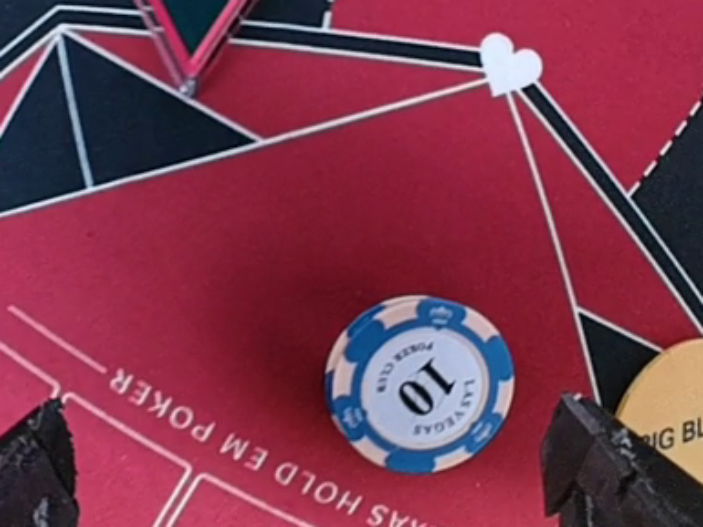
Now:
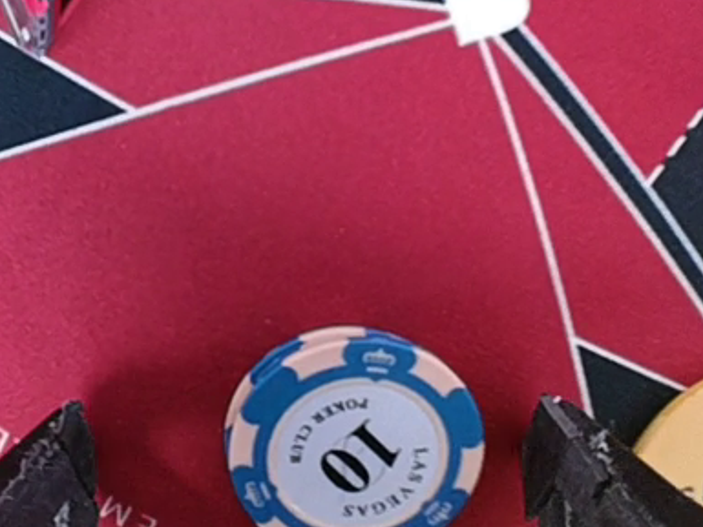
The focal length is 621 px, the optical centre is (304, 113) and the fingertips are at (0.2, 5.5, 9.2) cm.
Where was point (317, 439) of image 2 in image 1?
[396, 373]
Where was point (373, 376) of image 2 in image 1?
[436, 326]
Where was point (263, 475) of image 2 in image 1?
[358, 402]
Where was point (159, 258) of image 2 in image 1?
[279, 248]
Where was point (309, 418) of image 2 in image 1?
[391, 358]
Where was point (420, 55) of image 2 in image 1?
[465, 104]
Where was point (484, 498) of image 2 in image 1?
[514, 429]
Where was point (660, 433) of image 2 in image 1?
[644, 383]
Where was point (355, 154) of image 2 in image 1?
[419, 173]
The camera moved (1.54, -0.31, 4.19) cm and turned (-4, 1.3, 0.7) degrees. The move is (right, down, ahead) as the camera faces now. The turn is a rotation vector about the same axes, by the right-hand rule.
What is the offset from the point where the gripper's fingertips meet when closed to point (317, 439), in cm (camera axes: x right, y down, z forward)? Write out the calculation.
Same point in image 1: (396, 373)
Lens distortion: large, but it mostly cancels out here
Corrected for the turn = (396, 373) rotated by (4, -1.3, -0.7) degrees = (382, 322)
Shift in y = 322 - 439 = -117 px
Pixels from centre = 322 - 113 = 209 px
Depth = (focal length × move down - pixels from centre × move ahead) / shift = (621 × (-0.31) - 209 × 4.19) / (-117) = (-192.51 - 875.71) / (-117) = -1068.22 / (-117) = 9.1 cm
Right of the camera ≈ 0.2 cm
Down from the camera ≈ 5.3 cm
From the fingertips = (right, down, depth) - fingertips = (0.2, 5.3, 9.1) - (0.2, 5.5, 9.2) = (0.0, -0.2, -0.1) cm
Would the fingertips close on that exact spot? yes
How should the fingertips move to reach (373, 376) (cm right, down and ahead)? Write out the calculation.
Same point in image 1: (436, 326)
Lens distortion: large, but it mostly cancels out here
Corrected for the turn = (436, 326) rotated by (4, -1.3, -0.7) degrees = (421, 276)
Shift in y = 276 - 376 = -100 px
Pixels from centre = 276 - 113 = 163 px
Depth = (focal length × move down - pixels from centre × move ahead) / shift = (621 × (-0.31) - 163 × 4.19) / (-100) = (-192.51 - 682.97) / (-100) = -875.48 / (-100) = 8.8 cm
Right of the camera ≈ 1.0 cm
Down from the camera ≈ 4.0 cm
From the fingertips = (right, down, depth) - fingertips = (1.0, 4.0, 8.8) - (0.2, 5.5, 9.2) = (0.8, -1.5, -0.4) cm
Would the fingertips close on that exact spot? maybe
